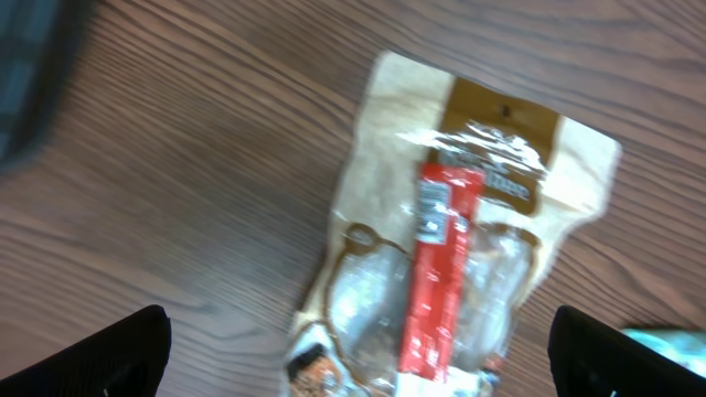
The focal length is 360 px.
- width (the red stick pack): 1.1 inches
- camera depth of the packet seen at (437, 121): 7.9 inches
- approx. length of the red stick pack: 4.8 inches
